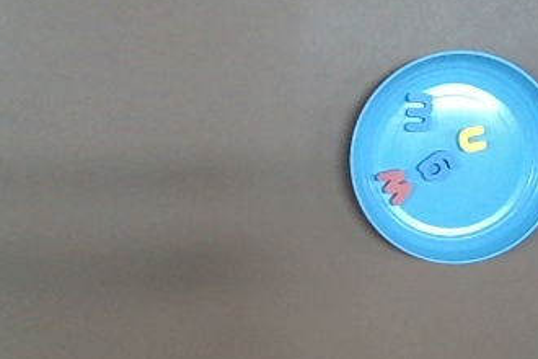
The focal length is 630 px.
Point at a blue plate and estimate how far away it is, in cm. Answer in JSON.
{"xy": [457, 144], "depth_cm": 59.8}
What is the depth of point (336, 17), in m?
0.588
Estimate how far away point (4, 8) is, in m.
0.594
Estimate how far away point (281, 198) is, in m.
0.614
